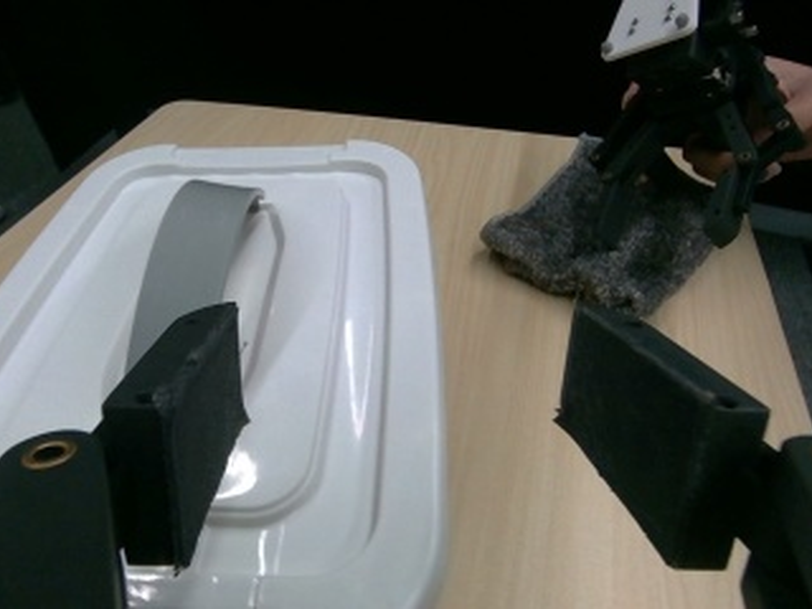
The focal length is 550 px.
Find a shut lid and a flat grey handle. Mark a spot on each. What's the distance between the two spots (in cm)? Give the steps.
Shut lid: pixel (351, 315), depth ≈ 20.5 cm
Flat grey handle: pixel (191, 239), depth ≈ 18.0 cm
Gap in the image plane ≈ 5.8 cm
Depth gap = 20.5 - 18.0 = 2.5 cm
Straight-line distance = √(gap in the image plane² + depth gap²) = √(5.8² + 2.5²) = 6.3 cm
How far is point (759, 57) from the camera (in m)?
0.324
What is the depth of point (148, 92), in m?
1.608
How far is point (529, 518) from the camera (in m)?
0.276
